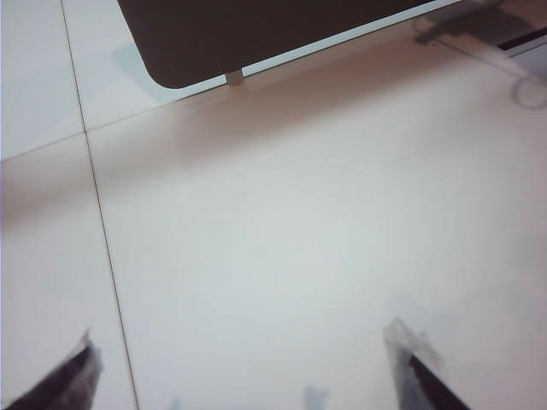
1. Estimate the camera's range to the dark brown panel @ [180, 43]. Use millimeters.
Roughly 443mm
